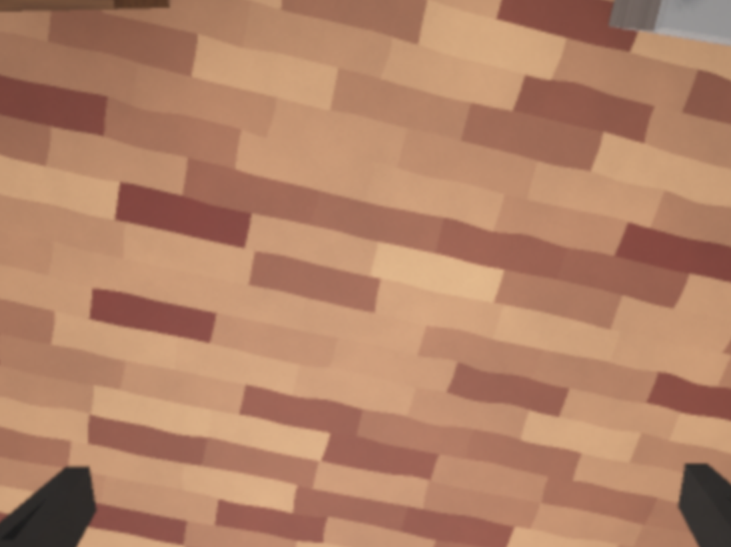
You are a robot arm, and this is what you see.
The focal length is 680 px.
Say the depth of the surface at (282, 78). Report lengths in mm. Approx. 229 mm.
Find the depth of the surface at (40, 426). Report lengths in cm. Approx. 28.6 cm.
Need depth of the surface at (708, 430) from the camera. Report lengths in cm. Approx. 27.4 cm.
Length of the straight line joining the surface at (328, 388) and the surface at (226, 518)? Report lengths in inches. Approx. 3.1 in.
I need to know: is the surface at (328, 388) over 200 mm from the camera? Yes.
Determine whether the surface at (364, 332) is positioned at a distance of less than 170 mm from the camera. No.
